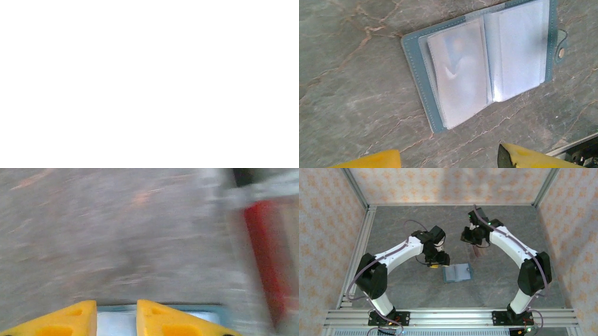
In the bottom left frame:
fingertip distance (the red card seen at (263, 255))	16.2 cm
